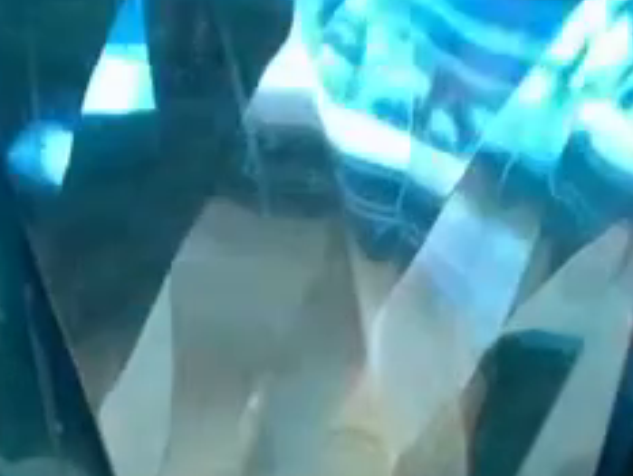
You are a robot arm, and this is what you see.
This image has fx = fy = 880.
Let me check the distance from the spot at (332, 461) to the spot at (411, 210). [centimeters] Around 2.3 cm
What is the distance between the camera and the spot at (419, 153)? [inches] Around 2.6 in
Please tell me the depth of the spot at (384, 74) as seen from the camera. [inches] Around 2.5 in
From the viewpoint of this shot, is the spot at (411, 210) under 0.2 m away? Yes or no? Yes
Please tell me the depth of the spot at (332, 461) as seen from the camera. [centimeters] Around 7.5 cm
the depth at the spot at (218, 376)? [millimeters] Around 71 mm
